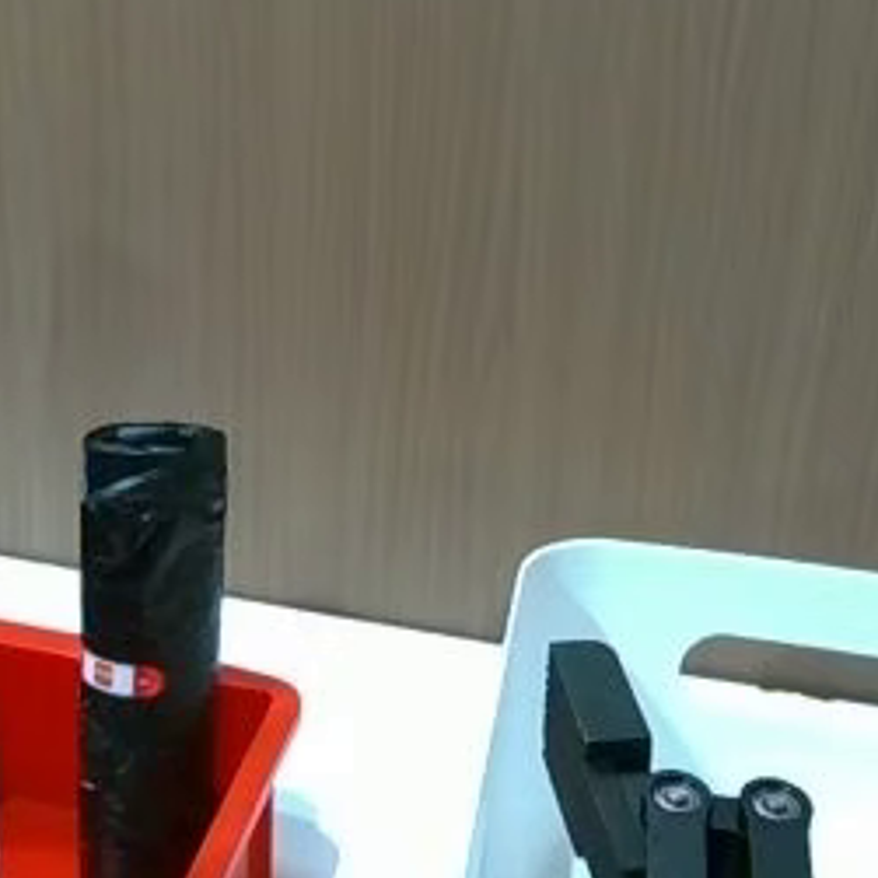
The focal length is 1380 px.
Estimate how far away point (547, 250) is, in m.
0.555
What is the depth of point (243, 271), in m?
0.600
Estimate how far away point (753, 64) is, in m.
0.508
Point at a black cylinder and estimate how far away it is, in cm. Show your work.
Pixel: (152, 512)
Opposite edges: (85, 675), (215, 675)
Size in the image = 215 − 85 = 130 px
Physical size ≈ 4.1 cm
Depth = focal length × physical size / size in the image = 1380 × 4.1 / 130 = 43.5 cm
